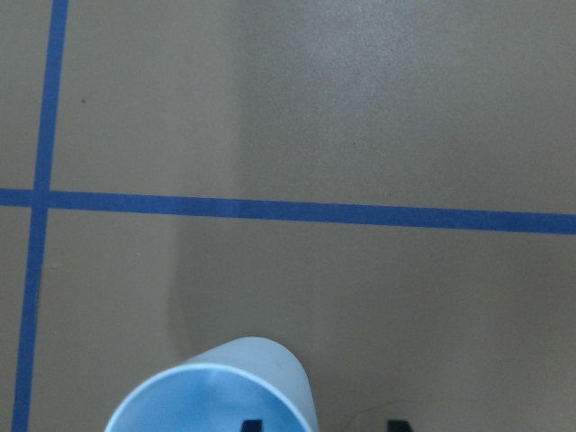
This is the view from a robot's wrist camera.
Pixel (415, 72) appears at a camera distance of 0.22 meters.
The camera's distance to pixel (92, 85) comes out to 0.24 meters.
Pixel (92, 85) and pixel (485, 393) are 0.27 meters apart.
The distance from the camera to pixel (112, 67) is 0.24 meters.
